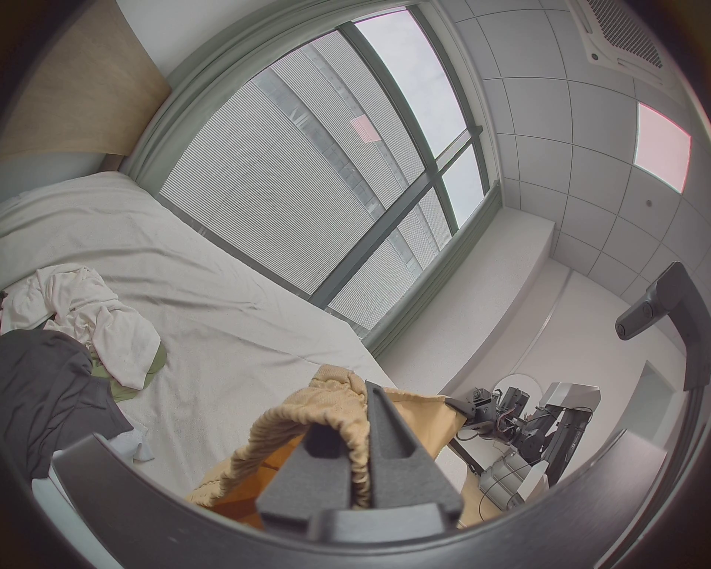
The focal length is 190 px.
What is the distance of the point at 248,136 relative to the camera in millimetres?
830

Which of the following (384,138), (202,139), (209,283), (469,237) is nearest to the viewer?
(209,283)

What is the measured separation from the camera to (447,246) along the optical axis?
192.0 centimetres

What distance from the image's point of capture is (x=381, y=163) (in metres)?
1.33

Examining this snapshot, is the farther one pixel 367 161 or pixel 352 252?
pixel 352 252

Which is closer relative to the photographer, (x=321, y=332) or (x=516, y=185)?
(x=321, y=332)

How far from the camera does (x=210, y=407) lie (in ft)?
0.92

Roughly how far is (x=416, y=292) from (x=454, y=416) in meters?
1.71

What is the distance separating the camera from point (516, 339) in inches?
74.38

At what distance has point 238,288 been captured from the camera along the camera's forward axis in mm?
758

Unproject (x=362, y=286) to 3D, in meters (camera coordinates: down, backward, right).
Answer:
(0.017, -1.662, 0.070)

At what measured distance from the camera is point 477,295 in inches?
72.52

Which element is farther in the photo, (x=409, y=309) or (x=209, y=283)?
(x=409, y=309)

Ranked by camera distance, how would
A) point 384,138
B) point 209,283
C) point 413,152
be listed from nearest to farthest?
point 209,283
point 384,138
point 413,152

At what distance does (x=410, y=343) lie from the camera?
199.5 cm

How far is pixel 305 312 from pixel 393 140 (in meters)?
1.45

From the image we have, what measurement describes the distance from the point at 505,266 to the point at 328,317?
1958 mm

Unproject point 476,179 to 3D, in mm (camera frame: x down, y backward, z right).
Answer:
(-1220, -1807, 1417)

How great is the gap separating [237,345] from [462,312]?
2021 millimetres

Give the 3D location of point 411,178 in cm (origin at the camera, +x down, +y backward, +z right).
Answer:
(-94.2, -153.4, 50.6)

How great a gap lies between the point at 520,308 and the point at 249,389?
2.91m

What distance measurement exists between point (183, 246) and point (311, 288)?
995mm

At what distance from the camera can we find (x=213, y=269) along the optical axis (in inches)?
27.35
